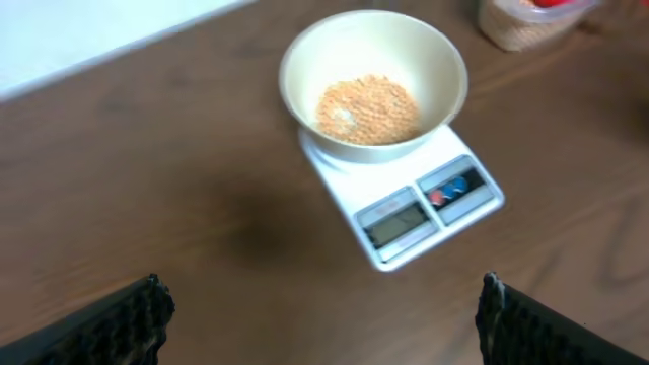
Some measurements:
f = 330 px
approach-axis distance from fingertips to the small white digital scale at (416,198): 22 cm
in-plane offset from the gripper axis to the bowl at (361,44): right: 4 cm, up: 5 cm
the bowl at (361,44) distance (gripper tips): 32 cm
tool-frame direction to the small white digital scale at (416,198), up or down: down
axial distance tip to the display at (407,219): 21 cm
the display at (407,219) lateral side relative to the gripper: right
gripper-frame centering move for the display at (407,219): right: 8 cm, down: 10 cm
